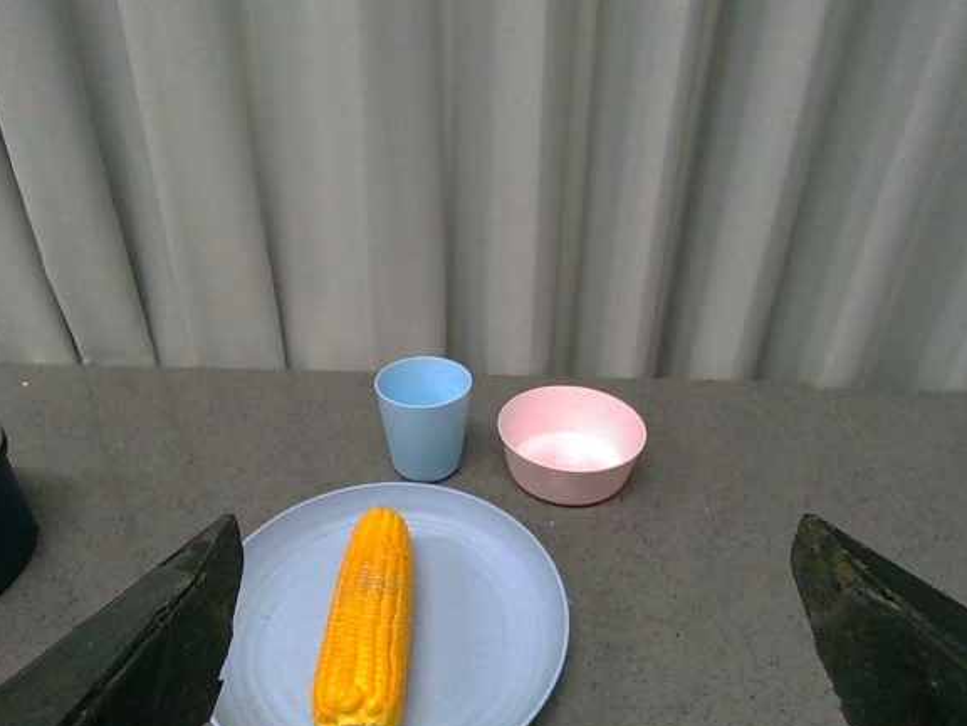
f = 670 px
Sideways and up-down adjustment to point the claw at the corn, in cm? Round it. Digits only. Count left and up as positive.
5, -23

camera view, up or down, to get the fingers pointed at the plate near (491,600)
down

Would moving the gripper 9cm in its pointing direction leave it still before the corn? (Y/N)
Y.

How far forward of the tool tip is the plate, along the tool axis, in cm? Round it. Digits only.
23

